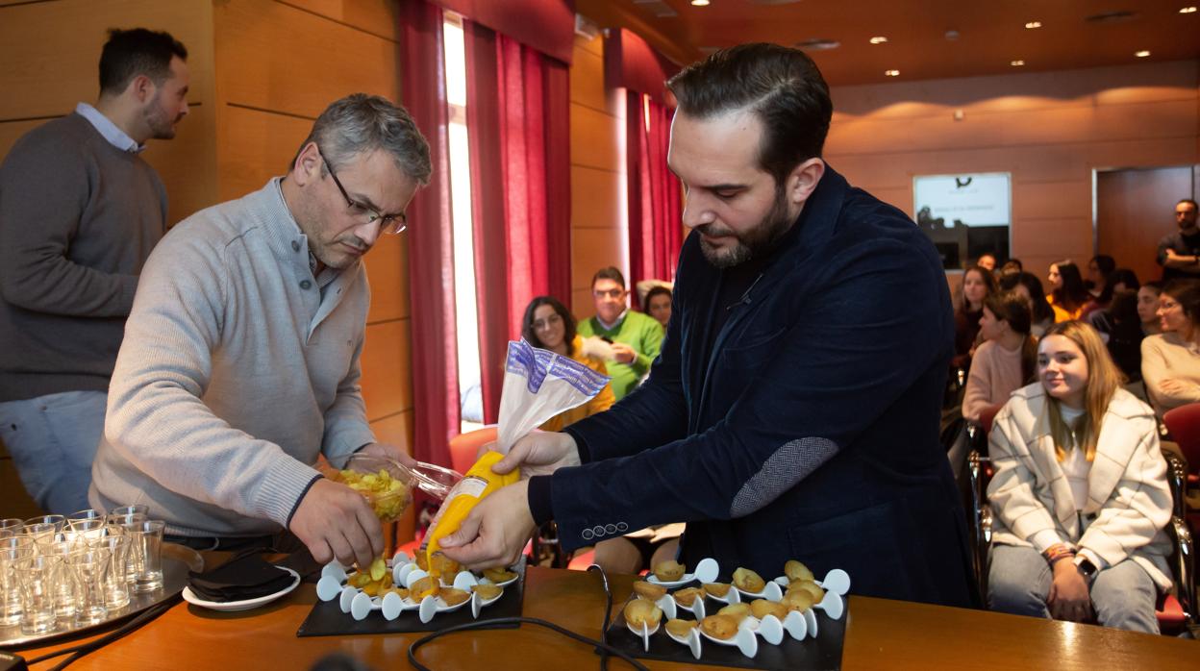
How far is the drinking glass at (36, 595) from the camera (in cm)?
131.2
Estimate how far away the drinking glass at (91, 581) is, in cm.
134.5
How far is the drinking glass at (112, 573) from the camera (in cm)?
139.5
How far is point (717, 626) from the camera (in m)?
1.21
